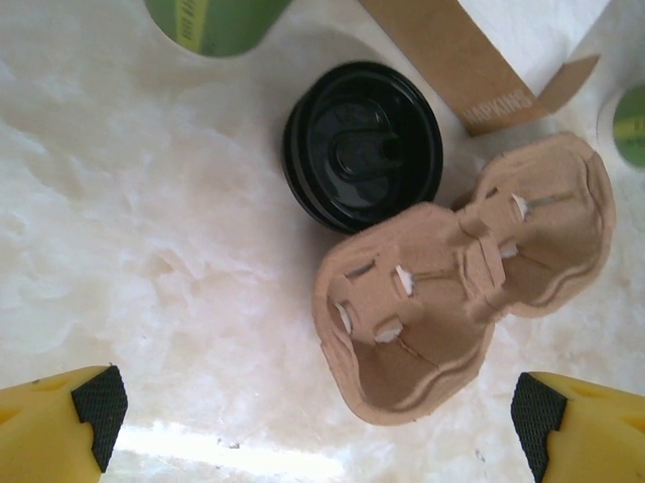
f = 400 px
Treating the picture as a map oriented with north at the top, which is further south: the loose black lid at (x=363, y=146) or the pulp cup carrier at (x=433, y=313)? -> the pulp cup carrier
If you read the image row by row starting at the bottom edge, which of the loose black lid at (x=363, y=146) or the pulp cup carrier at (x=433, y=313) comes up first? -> the pulp cup carrier
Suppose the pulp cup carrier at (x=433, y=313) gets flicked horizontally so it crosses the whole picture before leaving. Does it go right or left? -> left
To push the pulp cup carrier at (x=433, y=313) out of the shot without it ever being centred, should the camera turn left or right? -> left
